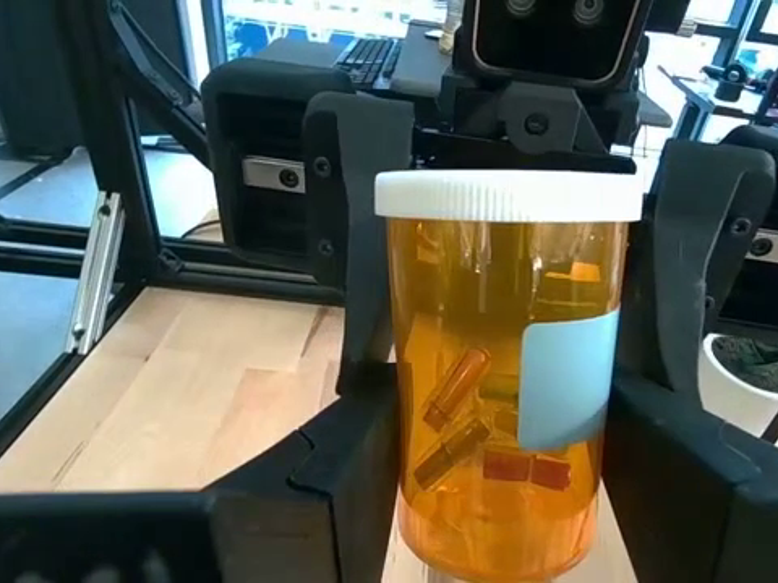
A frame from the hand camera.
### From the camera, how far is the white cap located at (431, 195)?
8.0 centimetres

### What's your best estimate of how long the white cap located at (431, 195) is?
4.3 centimetres

